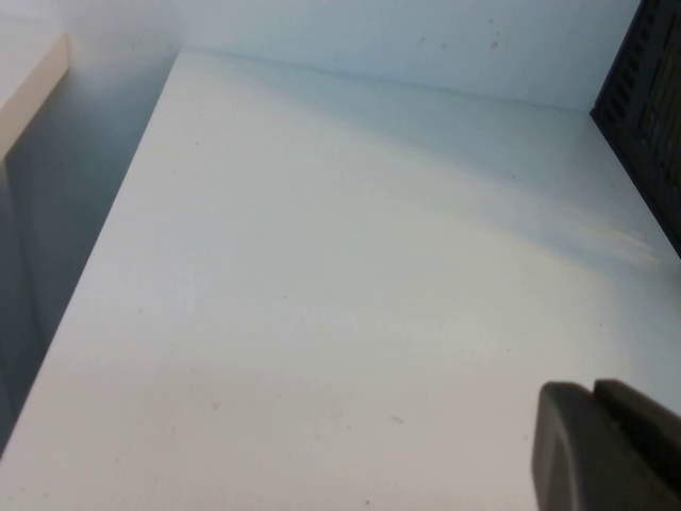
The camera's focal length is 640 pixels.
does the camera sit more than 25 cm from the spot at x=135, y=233 yes
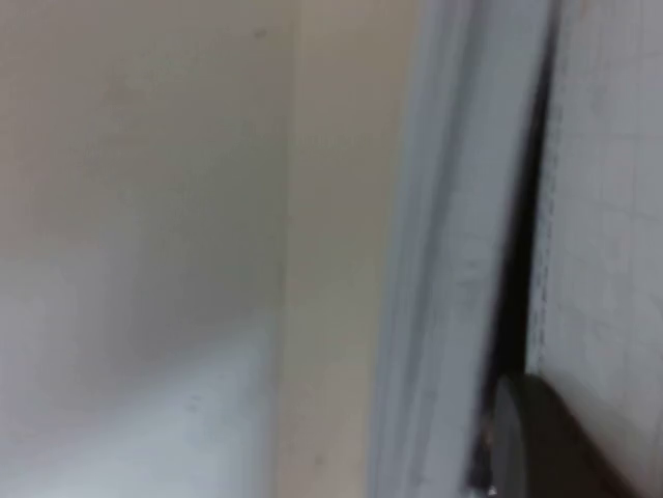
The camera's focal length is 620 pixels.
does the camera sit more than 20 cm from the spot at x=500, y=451 no
